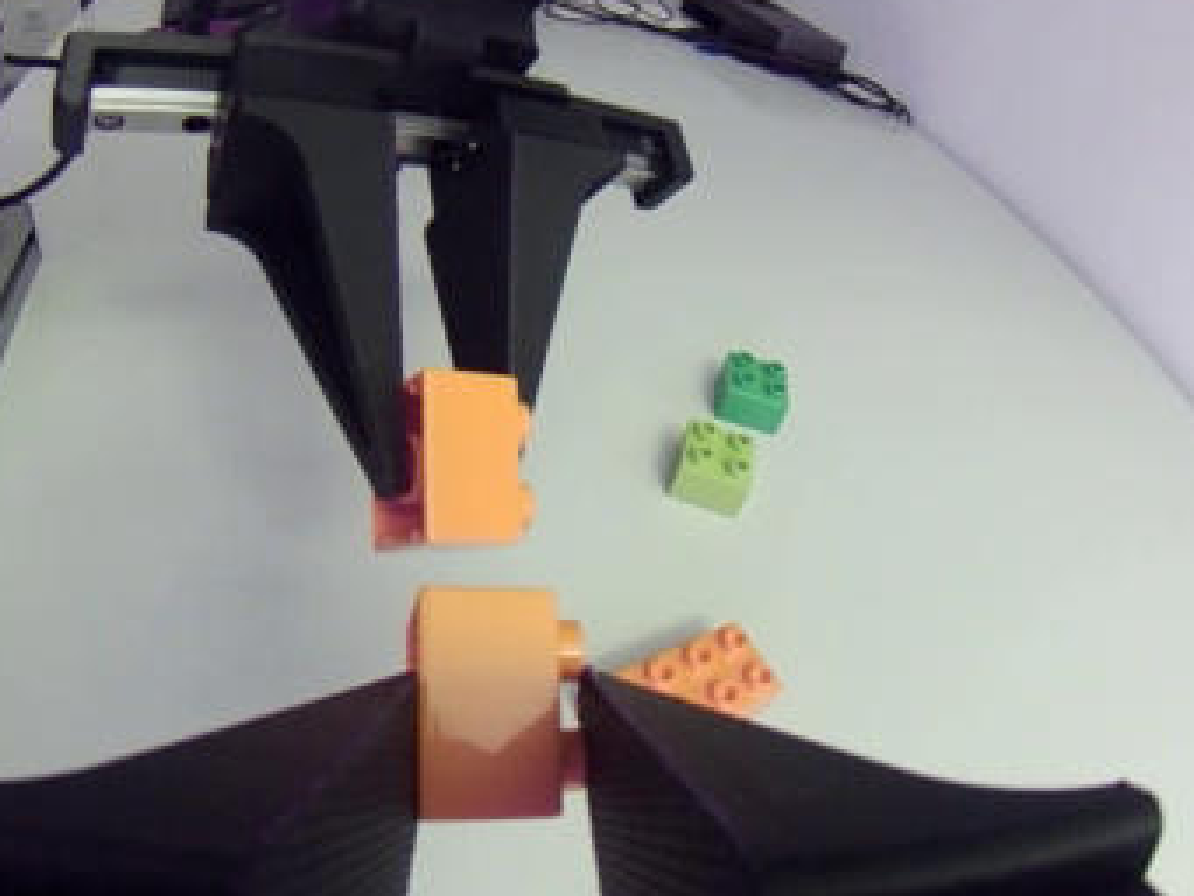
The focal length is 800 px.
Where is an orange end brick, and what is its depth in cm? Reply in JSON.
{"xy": [463, 505], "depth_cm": 14.1}
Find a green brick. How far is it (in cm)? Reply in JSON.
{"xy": [712, 470], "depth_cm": 32.1}
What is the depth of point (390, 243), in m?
0.147
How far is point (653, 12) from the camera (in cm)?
91.7
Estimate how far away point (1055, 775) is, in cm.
26.2
